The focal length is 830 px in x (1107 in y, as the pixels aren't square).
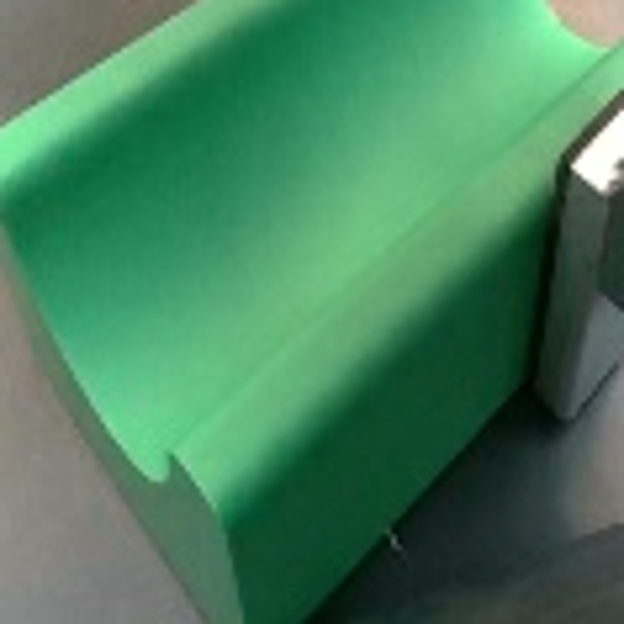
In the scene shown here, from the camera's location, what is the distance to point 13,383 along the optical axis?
141 mm

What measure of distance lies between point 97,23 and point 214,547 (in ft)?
0.363

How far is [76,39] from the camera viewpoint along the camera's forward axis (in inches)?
7.22

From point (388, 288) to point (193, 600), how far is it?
4.5 centimetres

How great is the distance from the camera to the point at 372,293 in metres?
0.112

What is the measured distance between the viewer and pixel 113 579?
0.123 metres

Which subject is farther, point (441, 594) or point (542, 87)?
point (542, 87)

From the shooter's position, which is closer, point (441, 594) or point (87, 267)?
point (441, 594)

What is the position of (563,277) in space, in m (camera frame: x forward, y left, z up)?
(0.124, -0.039, 0.004)

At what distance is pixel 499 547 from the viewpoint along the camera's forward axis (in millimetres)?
122

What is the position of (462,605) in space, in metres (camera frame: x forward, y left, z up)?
(0.104, -0.020, -0.029)

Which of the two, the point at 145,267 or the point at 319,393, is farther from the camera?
the point at 145,267

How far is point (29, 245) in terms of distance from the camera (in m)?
0.128

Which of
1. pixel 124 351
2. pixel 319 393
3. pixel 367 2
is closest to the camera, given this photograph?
pixel 319 393

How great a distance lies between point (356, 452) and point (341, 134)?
0.054 metres

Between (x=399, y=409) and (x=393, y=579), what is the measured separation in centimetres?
2.0

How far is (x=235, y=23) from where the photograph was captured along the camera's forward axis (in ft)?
0.467

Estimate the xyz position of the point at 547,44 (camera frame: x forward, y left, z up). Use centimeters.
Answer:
(16.9, -4.9, 4.1)

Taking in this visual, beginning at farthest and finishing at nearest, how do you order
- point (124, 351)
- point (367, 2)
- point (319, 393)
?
point (367, 2), point (124, 351), point (319, 393)

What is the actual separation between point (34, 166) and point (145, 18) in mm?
67

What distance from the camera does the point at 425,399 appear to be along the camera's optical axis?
120 millimetres

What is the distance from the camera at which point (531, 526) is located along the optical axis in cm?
12.3
